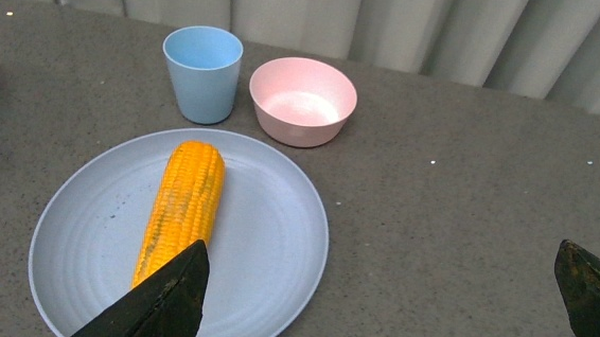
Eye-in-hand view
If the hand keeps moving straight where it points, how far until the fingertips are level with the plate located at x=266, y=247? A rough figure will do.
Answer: Still 8 in.
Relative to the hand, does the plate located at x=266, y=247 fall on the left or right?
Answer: Left.
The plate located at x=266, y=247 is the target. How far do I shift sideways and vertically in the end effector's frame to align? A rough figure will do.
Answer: You'd move 3 in to the left and 7 in down.
